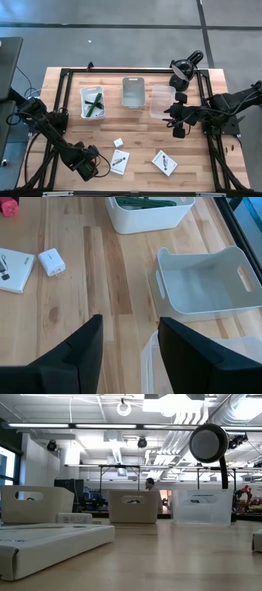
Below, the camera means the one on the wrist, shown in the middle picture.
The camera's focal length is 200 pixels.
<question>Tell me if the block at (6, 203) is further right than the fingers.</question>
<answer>no</answer>
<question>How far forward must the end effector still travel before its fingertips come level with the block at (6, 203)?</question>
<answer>35.7 centimetres from the fingertips.</answer>
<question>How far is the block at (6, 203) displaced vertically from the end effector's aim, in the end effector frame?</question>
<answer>Just 7.1 centimetres up.</answer>
